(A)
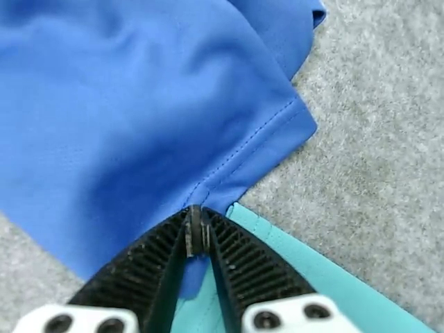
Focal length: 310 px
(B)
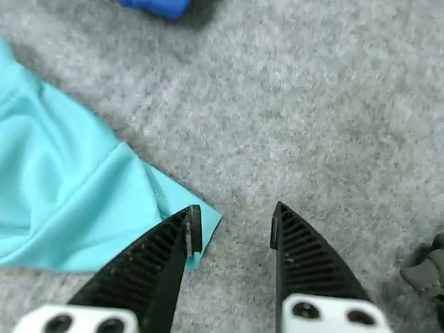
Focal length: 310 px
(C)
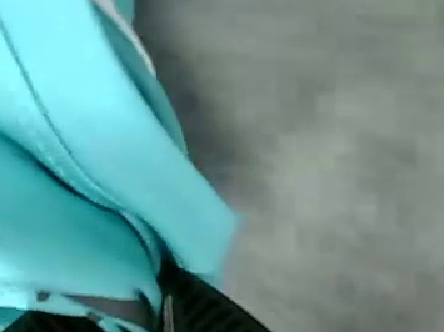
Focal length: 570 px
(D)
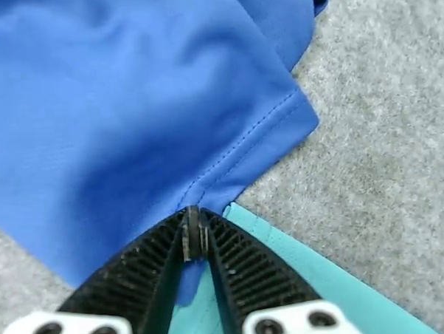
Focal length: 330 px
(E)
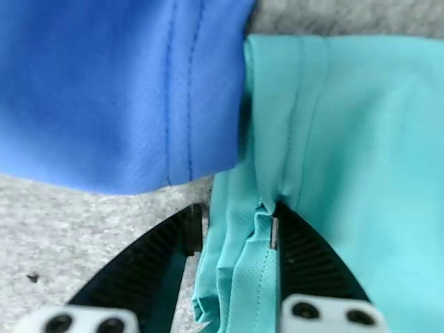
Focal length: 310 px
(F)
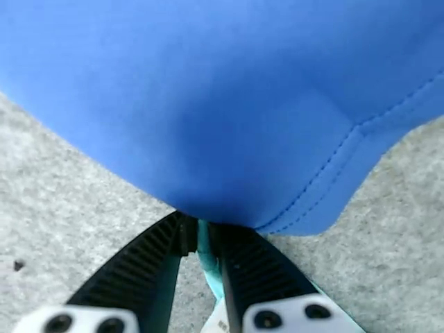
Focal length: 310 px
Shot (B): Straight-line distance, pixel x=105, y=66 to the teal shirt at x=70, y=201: 6.7 centimeters.
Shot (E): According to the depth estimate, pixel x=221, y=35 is 7.7 centimeters from the camera.
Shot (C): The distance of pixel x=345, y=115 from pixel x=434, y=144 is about 3.1 centimeters.
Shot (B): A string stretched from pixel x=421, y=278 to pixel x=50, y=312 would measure 15.9 centimeters.
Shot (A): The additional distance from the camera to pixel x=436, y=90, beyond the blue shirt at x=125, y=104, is 5.1 centimeters.
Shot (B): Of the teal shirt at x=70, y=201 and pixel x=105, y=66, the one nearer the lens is the teal shirt at x=70, y=201.
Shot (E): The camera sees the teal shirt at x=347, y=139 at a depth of 9.9 centimeters.
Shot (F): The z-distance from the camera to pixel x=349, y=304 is 14.1 centimeters.
